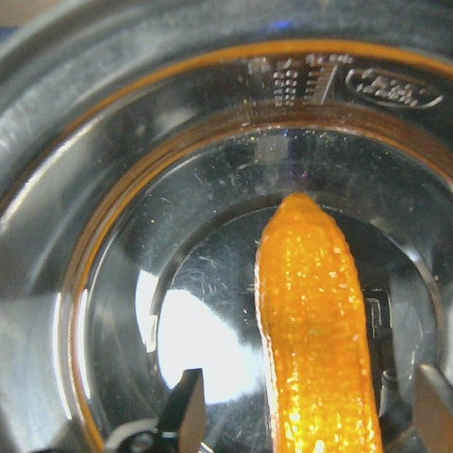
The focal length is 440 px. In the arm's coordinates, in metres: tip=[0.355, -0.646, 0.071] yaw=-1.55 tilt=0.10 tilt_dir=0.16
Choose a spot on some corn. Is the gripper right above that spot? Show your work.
Corn: pixel (309, 297)
Going straight down, the gripper lands at: (307, 387)
Gap right in the image ≈ 0.000 m
Gap up in the image ≈ 0.034 m
Image right, in the arm's axes = (cos(yaw), sin(yaw)) = (cos(-1.55), sin(-1.55)) = (0.021, -1.000)
Image up, in the arm's axes = (-sin(yaw), cos(yaw)) = (1.000, 0.021)
Move = gap right * image right + gap up * image up = 0.000 * (0.021, -1.000) + 0.034 * (1.000, 0.021) = (0.034, 0.001) m
Target = tip + move = (0.355, -0.646) + (0.034, 0.001) = (0.389, -0.645) m
Length of the move = sqrt(0.034^2 + 0.001^2) = 0.034 m
Lined up (within 0.02 m)? 0.034 >= 0.02, so no
